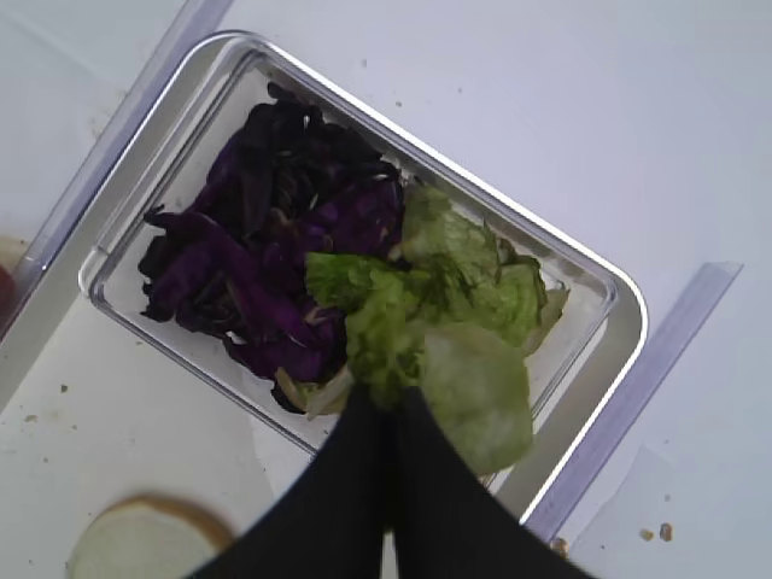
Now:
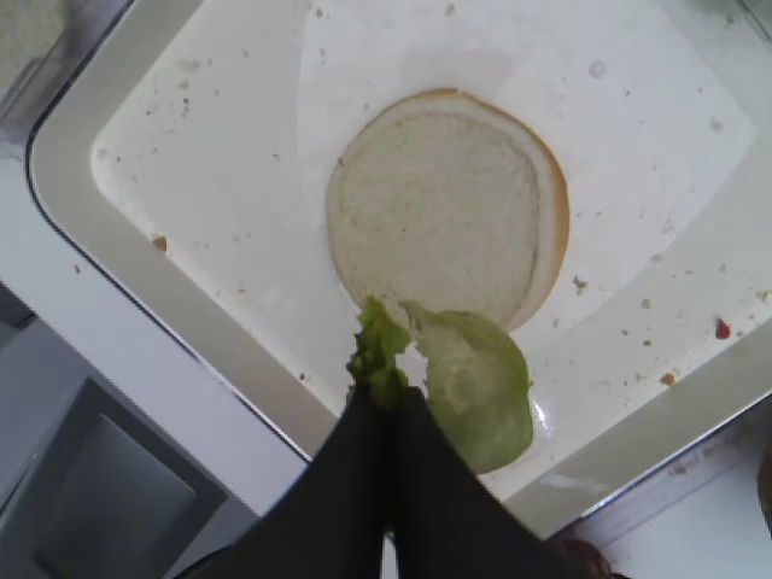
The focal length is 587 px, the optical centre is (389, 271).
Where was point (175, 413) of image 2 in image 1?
out of view
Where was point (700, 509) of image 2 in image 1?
out of view
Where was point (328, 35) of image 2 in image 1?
[54, 472]
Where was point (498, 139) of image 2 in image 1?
[172, 528]
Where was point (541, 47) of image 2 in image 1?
[199, 451]
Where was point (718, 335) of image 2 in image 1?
out of view
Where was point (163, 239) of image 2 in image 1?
out of view
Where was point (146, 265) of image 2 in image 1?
out of view
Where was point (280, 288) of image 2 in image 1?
out of view
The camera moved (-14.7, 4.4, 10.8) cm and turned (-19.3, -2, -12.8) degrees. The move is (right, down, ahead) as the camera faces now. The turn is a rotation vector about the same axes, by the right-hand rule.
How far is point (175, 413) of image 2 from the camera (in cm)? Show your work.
In image 1: out of view, so can't triangulate
Depth by eye ≈ 27.4 cm
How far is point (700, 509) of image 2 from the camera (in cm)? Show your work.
In image 1: out of view, so can't triangulate
Depth by eye ≈ 26.0 cm
